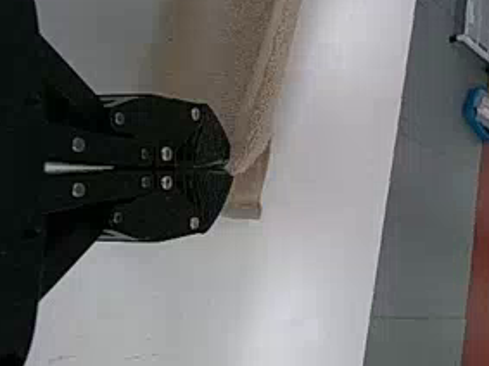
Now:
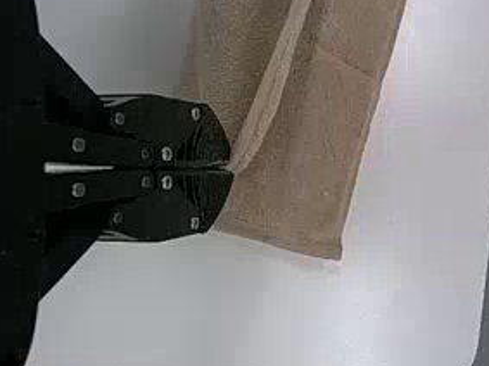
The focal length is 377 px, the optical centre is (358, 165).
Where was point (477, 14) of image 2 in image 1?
[361, 88]
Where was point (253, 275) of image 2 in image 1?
out of view
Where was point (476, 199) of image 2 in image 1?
[353, 278]
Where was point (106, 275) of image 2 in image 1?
out of view
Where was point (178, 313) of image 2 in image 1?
out of view
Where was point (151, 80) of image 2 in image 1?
out of view
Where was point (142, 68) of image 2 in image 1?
out of view
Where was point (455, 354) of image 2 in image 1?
out of view
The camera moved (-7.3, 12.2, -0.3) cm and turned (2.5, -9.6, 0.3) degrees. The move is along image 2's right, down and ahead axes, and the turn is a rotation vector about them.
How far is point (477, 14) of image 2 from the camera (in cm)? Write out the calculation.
Same point in image 1: (361, 88)
Lens distortion: small
Without the rotation = (361, 88) rotated by (-2.5, 9.6, -0.3) degrees = (424, 104)
Parallax in y = 104 - 14 = 90 px
Pixels from centre = 104 - 165 = -61 px
Depth = (focal length * move down - pixels from centre * move ahead) / parallax = (377 * 12.2 - (-61) * (-0.3)) / 90 = (4599.4 - 18.3) / 90 = 4581.1 / 90 = 50.9 cm
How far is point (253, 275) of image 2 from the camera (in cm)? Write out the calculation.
Same point in image 1: out of view, so can't triangulate
Depth ~ 31.7 cm
